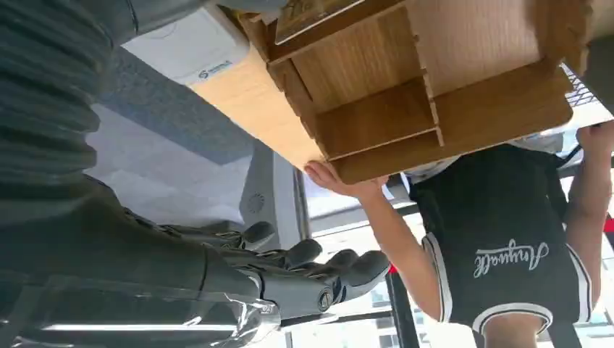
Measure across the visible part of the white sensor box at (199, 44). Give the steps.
Actual size ≈ 8.3 cm
Edge pixels: (152, 66), (236, 28)
Apparent size = √((236 − 152)² + (66 − 28)²) = 92 px
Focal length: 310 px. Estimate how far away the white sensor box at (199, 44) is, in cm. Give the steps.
Depth = focal length × actual size / apparent size = 310 × 8.3 / 92 = 28.0 cm
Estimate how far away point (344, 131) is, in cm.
29.2
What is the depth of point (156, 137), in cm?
182.9
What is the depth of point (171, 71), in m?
0.287
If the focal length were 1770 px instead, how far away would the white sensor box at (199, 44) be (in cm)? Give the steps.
Depth = focal length × actual size / apparent size = 1770 × 8.3 / 92 = 159.7 cm
